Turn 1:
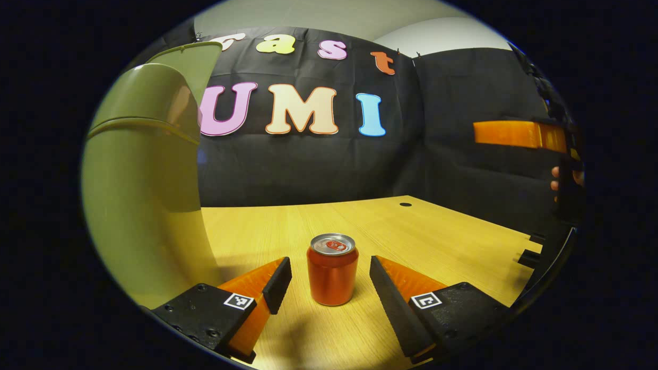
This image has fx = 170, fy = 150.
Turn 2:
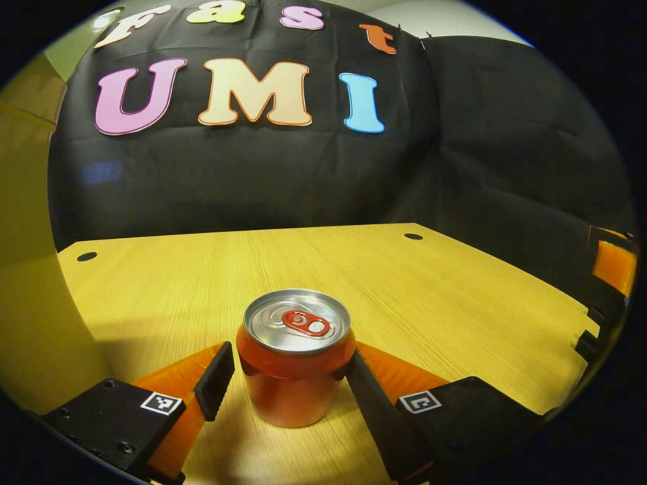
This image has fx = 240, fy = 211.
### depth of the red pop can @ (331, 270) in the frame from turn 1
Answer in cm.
14.9cm.

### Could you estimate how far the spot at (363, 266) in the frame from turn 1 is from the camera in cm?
26.5cm.

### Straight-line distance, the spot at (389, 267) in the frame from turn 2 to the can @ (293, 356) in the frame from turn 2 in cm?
35.3cm.

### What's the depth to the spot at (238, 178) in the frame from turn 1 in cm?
62.5cm.

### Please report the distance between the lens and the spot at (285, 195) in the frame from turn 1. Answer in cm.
70.7cm.

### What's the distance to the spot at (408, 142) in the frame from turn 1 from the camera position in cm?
86.8cm.

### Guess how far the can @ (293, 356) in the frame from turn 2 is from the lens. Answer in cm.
8.3cm.

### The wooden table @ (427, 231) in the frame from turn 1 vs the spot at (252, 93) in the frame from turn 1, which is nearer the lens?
The wooden table @ (427, 231) in the frame from turn 1.

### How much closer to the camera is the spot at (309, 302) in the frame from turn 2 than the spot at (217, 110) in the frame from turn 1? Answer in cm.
42.1cm.

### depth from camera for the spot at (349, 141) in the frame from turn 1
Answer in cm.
76.1cm.

